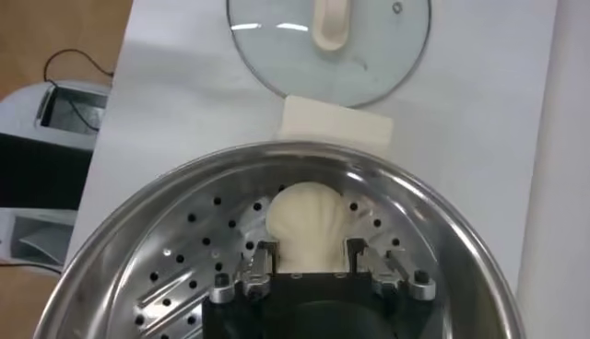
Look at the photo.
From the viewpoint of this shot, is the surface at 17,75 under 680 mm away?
no
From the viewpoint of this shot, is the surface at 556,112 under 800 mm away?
yes
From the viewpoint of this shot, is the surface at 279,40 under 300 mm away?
no
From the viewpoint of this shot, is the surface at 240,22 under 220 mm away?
no
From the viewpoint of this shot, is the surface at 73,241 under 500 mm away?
yes
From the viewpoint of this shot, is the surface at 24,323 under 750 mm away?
no
